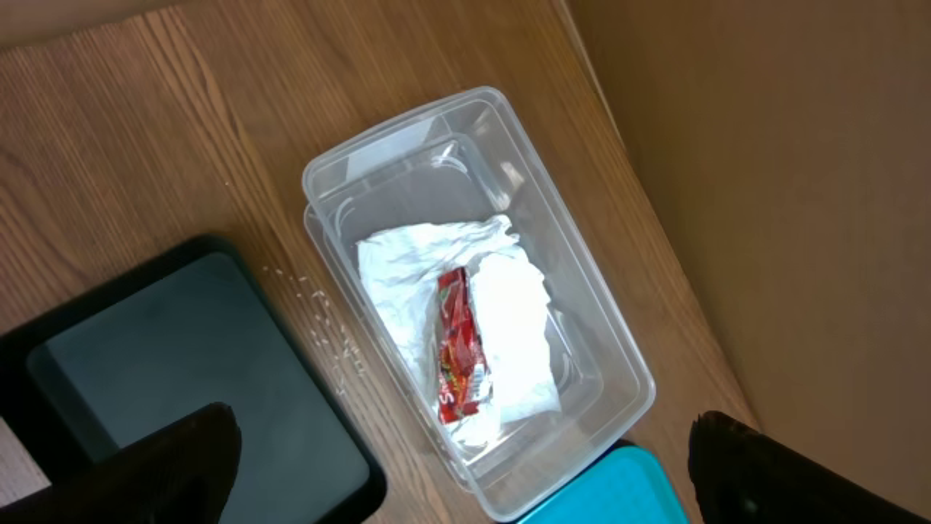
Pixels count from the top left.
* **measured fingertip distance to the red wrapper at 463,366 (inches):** 12.7
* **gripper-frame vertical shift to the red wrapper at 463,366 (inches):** down 7.5
